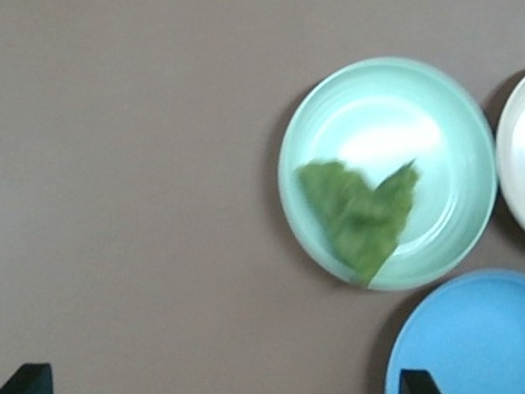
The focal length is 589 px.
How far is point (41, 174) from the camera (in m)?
0.50
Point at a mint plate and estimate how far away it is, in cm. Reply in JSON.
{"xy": [440, 130], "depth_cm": 54.7}
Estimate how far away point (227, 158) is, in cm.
52.4
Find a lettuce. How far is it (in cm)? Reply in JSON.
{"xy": [358, 214], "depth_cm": 50.5}
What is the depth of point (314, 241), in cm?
50.1
